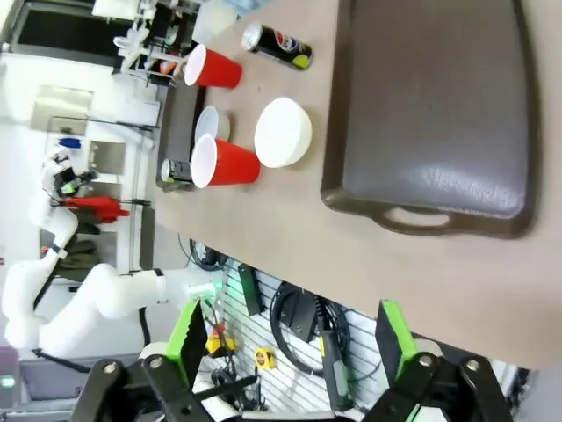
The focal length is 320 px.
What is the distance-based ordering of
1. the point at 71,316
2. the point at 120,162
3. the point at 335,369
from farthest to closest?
the point at 120,162
the point at 71,316
the point at 335,369

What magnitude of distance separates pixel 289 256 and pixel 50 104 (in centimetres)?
390.1

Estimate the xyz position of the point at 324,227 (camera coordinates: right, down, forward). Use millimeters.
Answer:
(59, 14, 476)

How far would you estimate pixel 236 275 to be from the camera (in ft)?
3.062

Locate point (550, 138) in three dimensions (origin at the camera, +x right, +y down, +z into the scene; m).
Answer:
(0.263, -0.079, 0.232)

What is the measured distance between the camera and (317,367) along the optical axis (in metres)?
0.677

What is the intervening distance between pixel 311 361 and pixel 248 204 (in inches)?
15.35

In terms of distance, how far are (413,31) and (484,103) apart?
147 mm

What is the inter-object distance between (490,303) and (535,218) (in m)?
0.104

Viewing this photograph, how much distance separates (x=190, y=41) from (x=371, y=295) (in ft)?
9.186

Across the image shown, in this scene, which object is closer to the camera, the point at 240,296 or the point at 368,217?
the point at 368,217

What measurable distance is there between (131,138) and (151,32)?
1.767m

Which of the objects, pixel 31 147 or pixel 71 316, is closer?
pixel 71 316

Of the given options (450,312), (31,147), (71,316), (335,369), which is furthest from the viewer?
(31,147)

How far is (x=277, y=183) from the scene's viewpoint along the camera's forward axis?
1.850 feet

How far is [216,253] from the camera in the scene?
99.8 centimetres

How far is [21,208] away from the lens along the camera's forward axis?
2.953 meters

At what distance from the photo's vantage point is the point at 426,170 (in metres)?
0.347

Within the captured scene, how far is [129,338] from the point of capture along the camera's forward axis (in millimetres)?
4087

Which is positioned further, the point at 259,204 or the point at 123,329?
the point at 123,329

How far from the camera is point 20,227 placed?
299.4cm

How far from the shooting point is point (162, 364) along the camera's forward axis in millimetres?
91

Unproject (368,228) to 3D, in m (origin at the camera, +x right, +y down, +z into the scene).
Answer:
(0.110, 0.013, 0.413)
